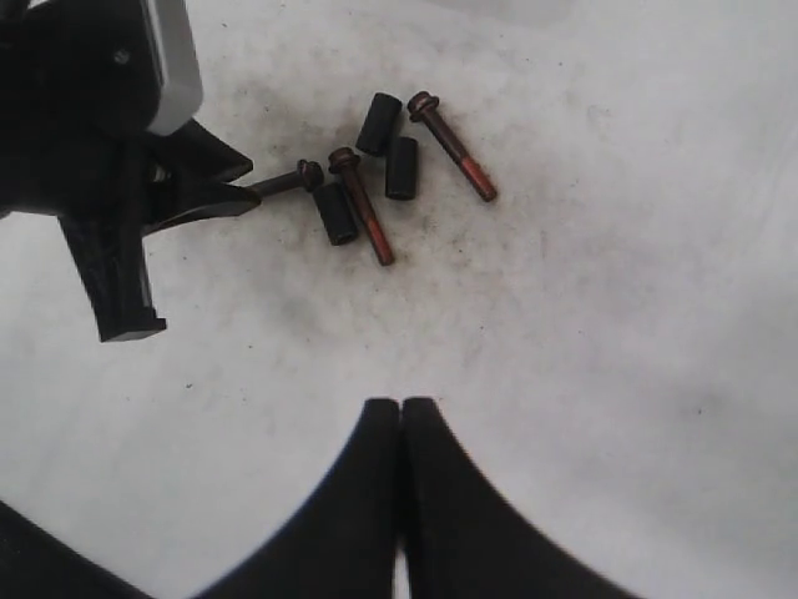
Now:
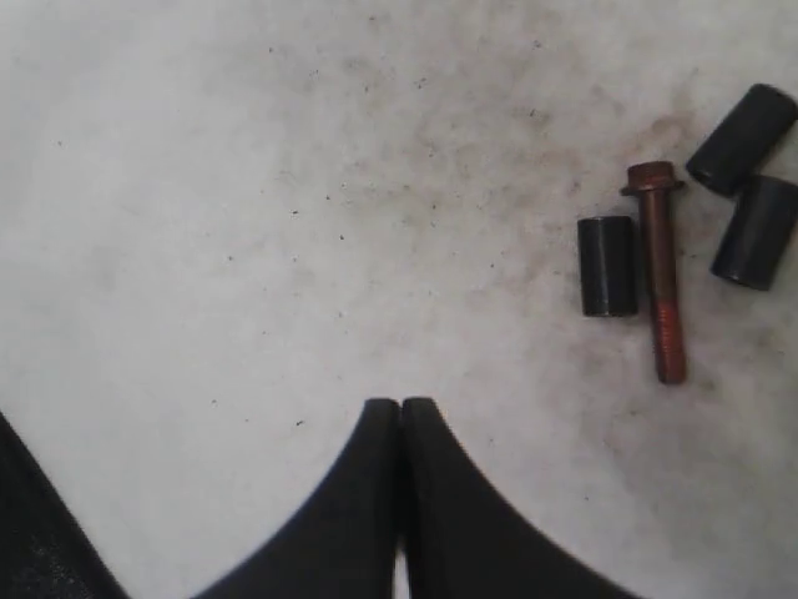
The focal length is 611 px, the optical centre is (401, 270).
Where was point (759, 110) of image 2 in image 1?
[381, 105]
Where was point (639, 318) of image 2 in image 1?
[362, 238]
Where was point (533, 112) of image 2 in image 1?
[276, 147]
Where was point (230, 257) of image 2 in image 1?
hidden
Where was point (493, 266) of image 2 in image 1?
[280, 240]
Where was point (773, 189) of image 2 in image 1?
[396, 143]
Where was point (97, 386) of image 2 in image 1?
[42, 426]
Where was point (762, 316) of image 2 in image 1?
[421, 212]
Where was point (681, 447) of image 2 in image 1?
[406, 298]
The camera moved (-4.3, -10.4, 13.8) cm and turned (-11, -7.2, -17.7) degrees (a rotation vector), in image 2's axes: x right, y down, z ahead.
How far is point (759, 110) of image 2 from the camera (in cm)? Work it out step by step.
Same point in image 1: (381, 105)
Lens distortion: small
Corrected for the turn = (381, 105) rotated by (11, 7.2, 17.7) degrees = (533, -16)
Parallax in x = 533 − 759 = -226 px
Pixels from centre = 533 − 401 = 132 px
Depth = (focal length × move right − pixels from centre × move ahead) ÷ parallax = (611 × (-4.3) − 132 × 13.8) ÷ (-226) = (-2627.3 − 1821.6) ÷ (-226) = -4448.9 ÷ (-226) = 19.7 cm
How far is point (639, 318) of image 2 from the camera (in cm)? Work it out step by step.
Same point in image 1: (362, 238)
Lens distortion: small
Corrected for the turn = (362, 238) rotated by (11, 7.2, 17.7) degrees = (468, 121)
Parallax in y = 121 − 318 = -197 px
Pixels from centre = 121 − 270 = -149 px
Depth = (focal length × move down − pixels from centre × move ahead) ÷ parallax = (611 × (-10.4) − (-149) × 13.8) ÷ (-197) = (-6354.4 − (-2056.2)) ÷ (-197) = -4298.2 ÷ (-197) = 21.8 cm
